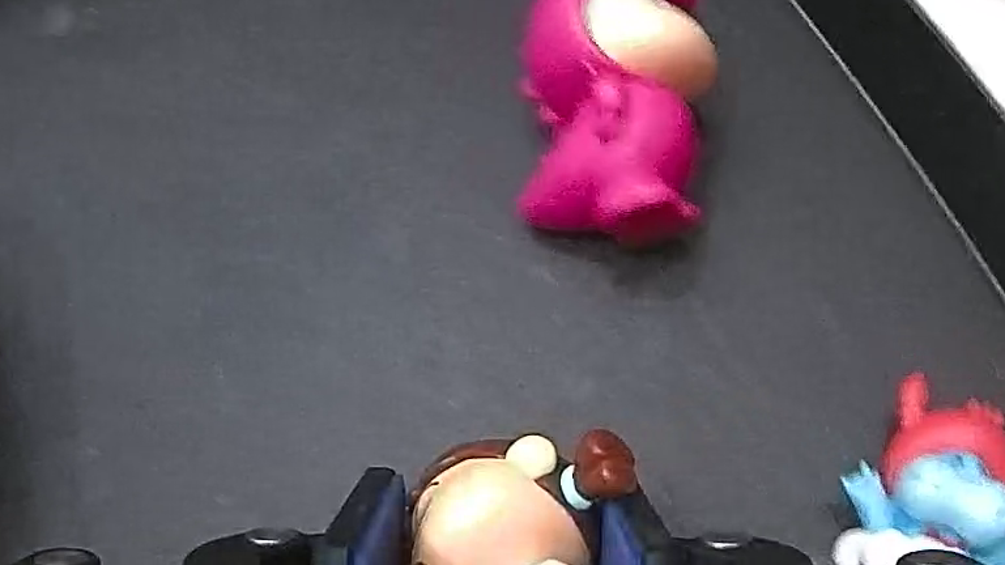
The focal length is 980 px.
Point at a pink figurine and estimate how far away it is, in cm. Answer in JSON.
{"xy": [616, 54], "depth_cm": 18.9}
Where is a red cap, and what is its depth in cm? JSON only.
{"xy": [971, 425], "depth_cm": 15.3}
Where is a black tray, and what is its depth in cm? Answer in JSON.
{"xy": [216, 154], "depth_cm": 22.9}
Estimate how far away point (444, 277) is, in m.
0.203
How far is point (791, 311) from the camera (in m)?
0.188
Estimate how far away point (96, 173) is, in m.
0.232
